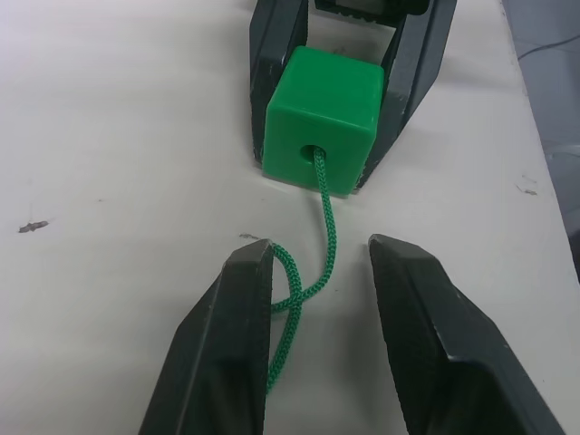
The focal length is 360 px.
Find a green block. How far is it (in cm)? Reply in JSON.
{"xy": [324, 103], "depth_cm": 9.5}
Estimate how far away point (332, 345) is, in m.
0.095
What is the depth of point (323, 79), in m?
0.101
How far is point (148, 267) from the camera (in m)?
0.103
